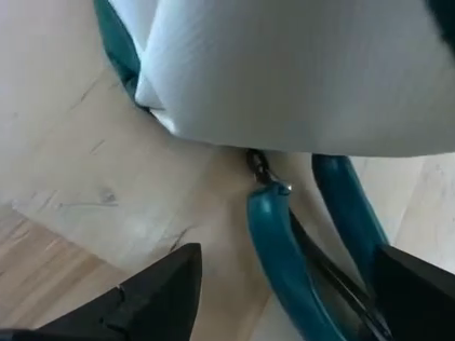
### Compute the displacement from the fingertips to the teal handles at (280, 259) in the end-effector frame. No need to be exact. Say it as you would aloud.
left by three millimetres / down by one millimetre / forward by one millimetre

